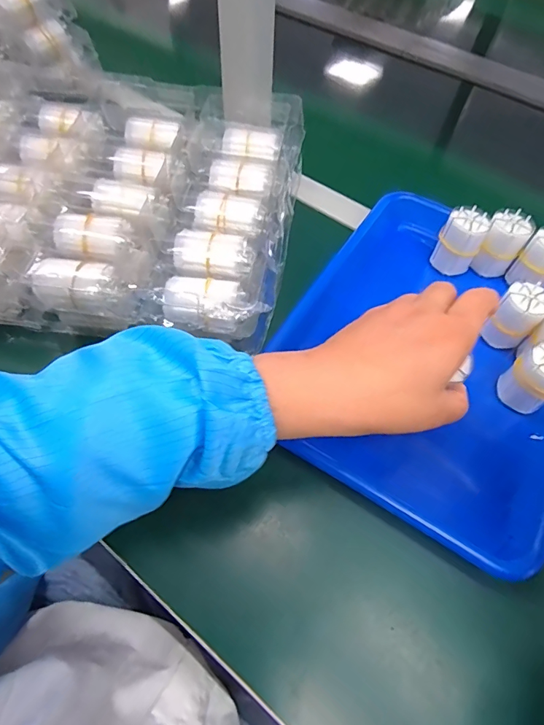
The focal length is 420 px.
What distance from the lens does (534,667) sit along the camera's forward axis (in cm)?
28.3

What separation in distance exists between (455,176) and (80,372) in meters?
1.457

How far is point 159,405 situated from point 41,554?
129mm

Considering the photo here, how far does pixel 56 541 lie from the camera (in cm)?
25.5

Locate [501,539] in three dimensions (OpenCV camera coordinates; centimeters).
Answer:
(17.0, 13.1, 30.9)

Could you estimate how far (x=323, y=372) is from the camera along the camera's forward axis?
0.244 meters

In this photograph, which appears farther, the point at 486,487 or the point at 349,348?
the point at 486,487

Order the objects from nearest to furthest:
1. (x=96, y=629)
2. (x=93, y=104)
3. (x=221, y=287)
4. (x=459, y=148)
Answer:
(x=221, y=287) → (x=96, y=629) → (x=93, y=104) → (x=459, y=148)

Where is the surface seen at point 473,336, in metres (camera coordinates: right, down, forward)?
(0.123, -0.016, 0.255)

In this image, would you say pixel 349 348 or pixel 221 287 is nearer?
pixel 349 348

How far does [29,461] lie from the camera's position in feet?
0.698

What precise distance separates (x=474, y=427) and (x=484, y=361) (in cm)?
6.5

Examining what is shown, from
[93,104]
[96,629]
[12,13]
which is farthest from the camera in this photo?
[12,13]

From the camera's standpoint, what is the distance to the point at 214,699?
338mm

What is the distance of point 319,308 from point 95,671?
1.082ft

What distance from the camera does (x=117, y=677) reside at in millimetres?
315

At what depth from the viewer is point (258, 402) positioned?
0.231m

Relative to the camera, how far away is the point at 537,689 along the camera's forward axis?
27.7 cm

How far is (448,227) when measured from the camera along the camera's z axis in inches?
16.13

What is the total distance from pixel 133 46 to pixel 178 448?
0.709m

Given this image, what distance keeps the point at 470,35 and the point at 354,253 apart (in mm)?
1103

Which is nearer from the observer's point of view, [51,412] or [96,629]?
[51,412]

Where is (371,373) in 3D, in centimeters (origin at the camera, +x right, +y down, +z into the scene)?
(5.8, 0.6, 24.2)
